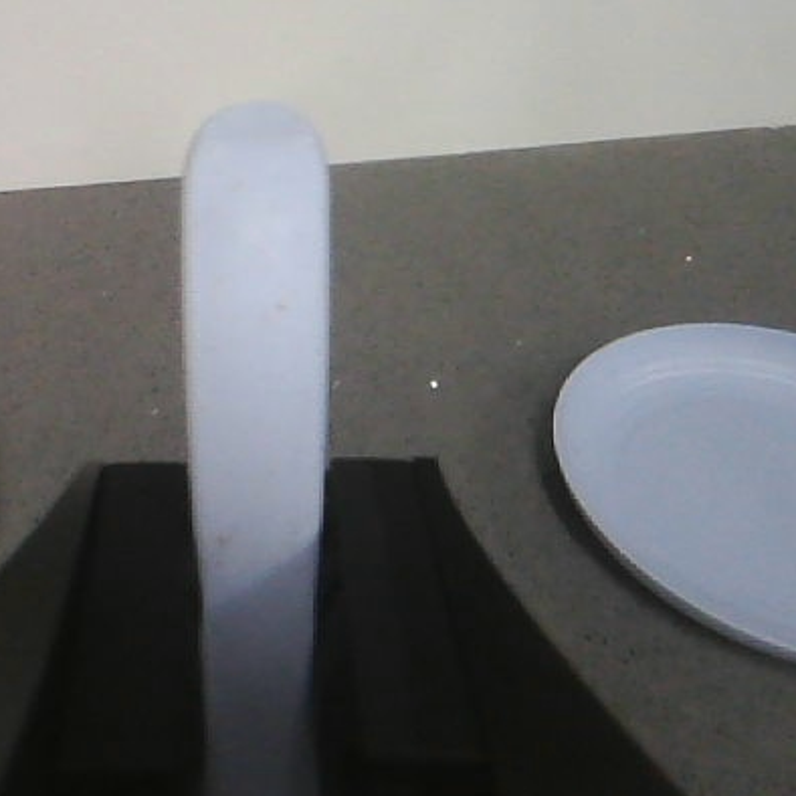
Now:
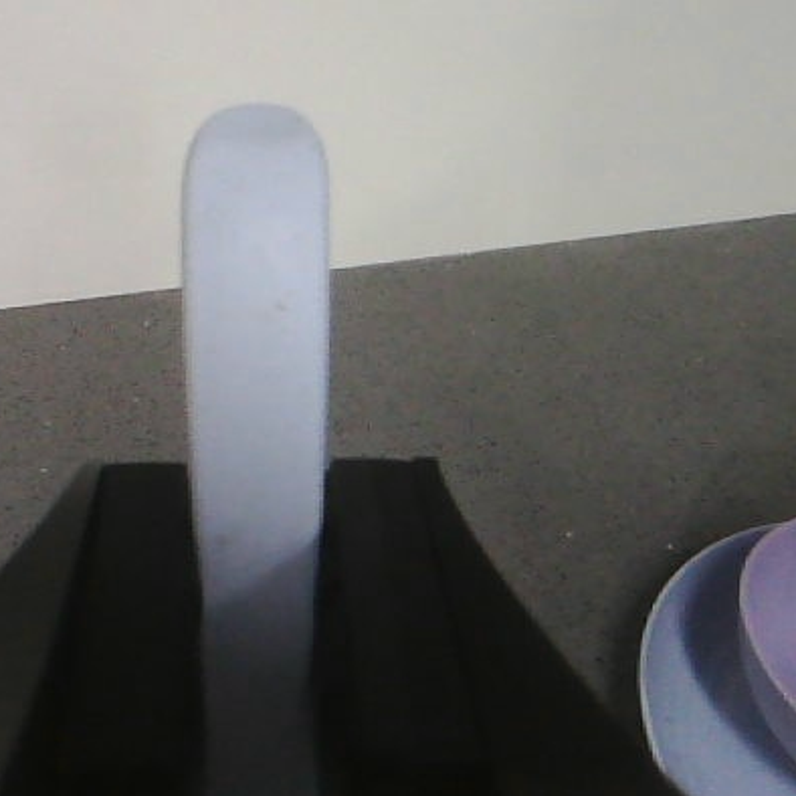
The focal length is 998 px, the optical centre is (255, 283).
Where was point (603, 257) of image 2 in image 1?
[572, 160]
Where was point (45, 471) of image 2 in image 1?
[95, 296]
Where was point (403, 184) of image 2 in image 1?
[399, 90]
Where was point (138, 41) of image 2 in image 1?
out of view
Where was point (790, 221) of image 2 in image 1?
[742, 135]
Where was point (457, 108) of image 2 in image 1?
[445, 23]
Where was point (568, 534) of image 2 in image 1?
[514, 341]
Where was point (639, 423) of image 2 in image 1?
[584, 272]
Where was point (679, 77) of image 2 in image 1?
[637, 1]
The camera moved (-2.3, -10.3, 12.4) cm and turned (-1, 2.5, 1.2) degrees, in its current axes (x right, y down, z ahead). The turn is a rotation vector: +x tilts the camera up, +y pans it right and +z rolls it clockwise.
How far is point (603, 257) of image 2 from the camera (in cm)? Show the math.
Match in image 1: (572, 160)
Lens distortion: small
With the camera's turn undone = (572, 160) rotated by (1, -2.5, -1.2) degrees = (523, 138)
Parallax in y = 138 - 257 = -119 px
Pixels from centre = 138 - 283 = -145 px
Depth = (focal length × move down - pixels from centre × move ahead) / parallax = (998 × (-10.3) - (-145) × 12.4) / (-119) = (-10279.4 - (-1798)) / (-119) = -8481.4 / (-119) = 71.3 cm
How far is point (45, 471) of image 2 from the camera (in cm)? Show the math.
Match in image 1: (95, 296)
Lens distortion: small
With the camera's turn undone = (95, 296) rotated by (1, -2.5, -1.2) degrees = (50, 282)
Parallax in y = 282 - 471 = -189 px
Pixels from centre = 282 - 283 = -1 px
Depth = (focal length × move down - pixels from centre × move ahead) / parallax = (998 × (-10.3) - (-1) × 12.4) / (-189) = (-10279.4 - (-12.4)) / (-189) = -10267 / (-189) = 54.3 cm
